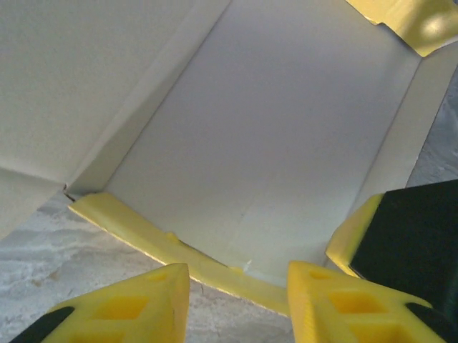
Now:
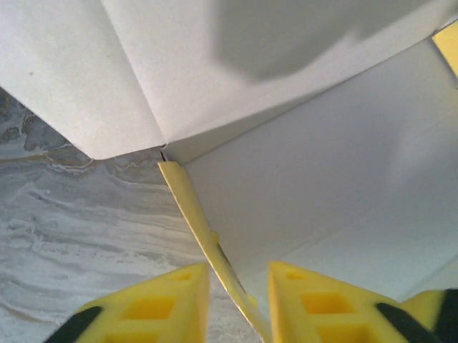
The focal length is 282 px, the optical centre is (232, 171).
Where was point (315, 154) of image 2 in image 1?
[228, 106]
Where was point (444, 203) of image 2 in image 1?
[359, 156]
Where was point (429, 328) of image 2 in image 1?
on the gripper
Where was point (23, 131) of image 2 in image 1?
out of view
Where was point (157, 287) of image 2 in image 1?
on the gripper
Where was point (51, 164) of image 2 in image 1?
out of view
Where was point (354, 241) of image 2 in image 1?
[268, 193]
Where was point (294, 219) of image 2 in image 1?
[205, 172]
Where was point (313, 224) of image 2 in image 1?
[225, 177]
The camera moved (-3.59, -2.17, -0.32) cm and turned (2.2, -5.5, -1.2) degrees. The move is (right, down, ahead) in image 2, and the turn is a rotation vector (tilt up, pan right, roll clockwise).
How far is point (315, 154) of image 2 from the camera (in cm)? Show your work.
Match in image 1: (228, 106)
Lens distortion: small
With the camera's turn undone = (228, 106) rotated by (-2.2, 5.5, 1.2) degrees = (256, 117)
Shift in x = 256 − 315 = -59 px
Pixels from centre = 256 − 232 = 24 px
Depth = (focal length × move right − pixels from centre × move ahead) / shift = (282 × (-3.59) − 24 × (-0.32)) / (-59) = (-1012.38 − (-7.68)) / (-59) = -1004.7 / (-59) = 17.0 cm
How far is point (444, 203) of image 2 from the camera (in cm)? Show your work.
Match in image 1: (359, 156)
Lens distortion: small
With the camera's turn undone = (359, 156) rotated by (-2.2, 5.5, 1.2) degrees = (393, 169)
Shift in x = 393 − 444 = -51 px
Pixels from centre = 393 − 232 = 161 px
Depth = (focal length × move right − pixels from centre × move ahead) / shift = (282 × (-3.59) − 161 × (-0.32)) / (-51) = (-1012.38 − (-51.52)) / (-51) = -960.86 / (-51) = 18.8 cm
